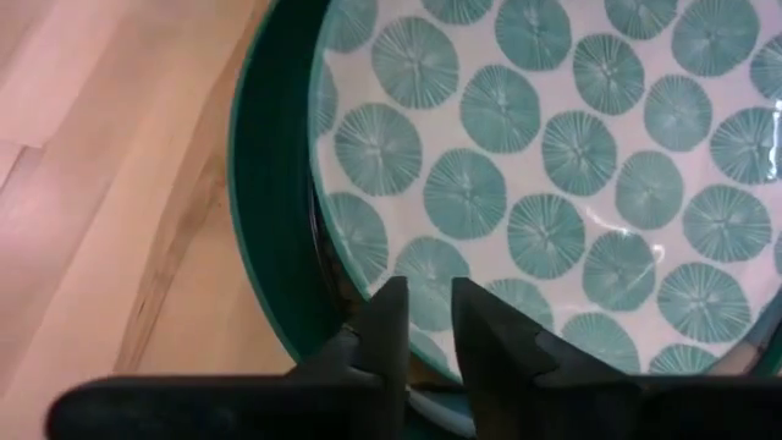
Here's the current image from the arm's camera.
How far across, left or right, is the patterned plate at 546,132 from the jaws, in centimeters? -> 6.0 centimeters right
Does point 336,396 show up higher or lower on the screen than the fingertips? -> lower
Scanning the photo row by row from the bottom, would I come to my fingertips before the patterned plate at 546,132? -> yes
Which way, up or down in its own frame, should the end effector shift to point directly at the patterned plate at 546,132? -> up
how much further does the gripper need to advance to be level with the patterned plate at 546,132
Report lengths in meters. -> 0.091 meters
